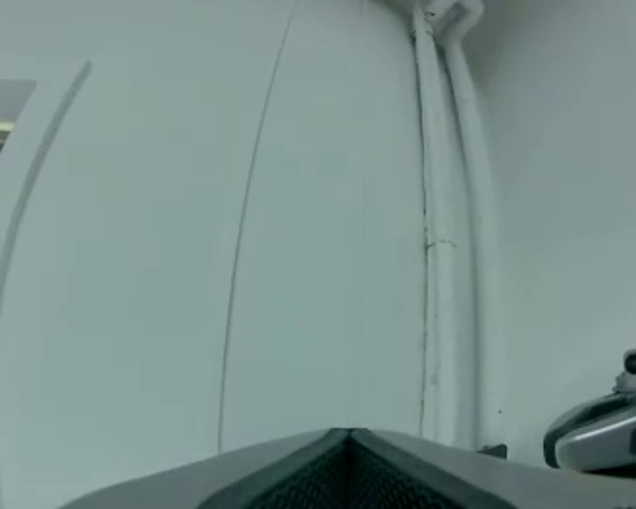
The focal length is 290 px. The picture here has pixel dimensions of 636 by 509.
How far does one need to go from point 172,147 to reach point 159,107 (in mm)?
132

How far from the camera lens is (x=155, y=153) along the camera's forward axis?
634 mm

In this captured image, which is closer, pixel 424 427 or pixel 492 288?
pixel 424 427

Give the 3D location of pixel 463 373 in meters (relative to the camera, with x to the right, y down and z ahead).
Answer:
(0.449, 0.361, 0.782)

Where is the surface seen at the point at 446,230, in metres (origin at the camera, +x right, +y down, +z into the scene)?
(0.388, -0.081, 0.842)

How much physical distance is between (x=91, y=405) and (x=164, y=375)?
6.25 inches

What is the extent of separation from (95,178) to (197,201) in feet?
0.777

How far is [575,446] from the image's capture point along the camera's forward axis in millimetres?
111

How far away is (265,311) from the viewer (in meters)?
0.627

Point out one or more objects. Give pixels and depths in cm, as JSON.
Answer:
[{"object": "pale wall", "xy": [209, 191], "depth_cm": 65.7}]

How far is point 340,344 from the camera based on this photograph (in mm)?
677

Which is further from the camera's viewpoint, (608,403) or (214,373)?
(214,373)

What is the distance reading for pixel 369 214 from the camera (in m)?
0.823

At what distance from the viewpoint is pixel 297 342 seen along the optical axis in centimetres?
63.7

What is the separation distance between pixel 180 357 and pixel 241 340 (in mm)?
130

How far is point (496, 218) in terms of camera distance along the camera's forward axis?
3.108ft

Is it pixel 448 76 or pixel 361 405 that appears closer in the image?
pixel 361 405

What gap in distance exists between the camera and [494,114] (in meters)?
1.208
